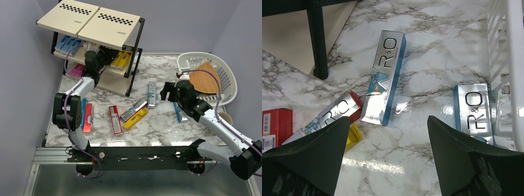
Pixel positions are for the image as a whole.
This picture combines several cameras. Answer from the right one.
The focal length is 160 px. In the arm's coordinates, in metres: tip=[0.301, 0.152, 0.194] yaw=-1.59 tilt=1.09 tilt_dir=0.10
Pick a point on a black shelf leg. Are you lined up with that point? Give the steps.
Black shelf leg: pixel (317, 41)
Where the gripper would land if lowered vertically: (412, 126)
Gap right in the image ≈ -0.168 m
Gap up in the image ≈ 0.165 m
Image right, in the arm's axes = (cos(yaw), sin(yaw)) = (cos(-1.59), sin(-1.59)) = (-0.019, -1.000)
Image up, in the arm's axes = (-sin(yaw), cos(yaw)) = (1.000, -0.019)
Move = gap right · image right + gap up · image up = -0.168 · (-0.019, -1.000) + 0.165 · (1.000, -0.019) = (0.168, 0.165) m
New position = tip + move = (0.301, 0.152) + (0.168, 0.165) = (0.469, 0.317) m
Distance to move = √(0.168² + 0.165²) = 0.235 m
Lined up (within 0.02 m)? 0.235 ≥ 0.02, so no
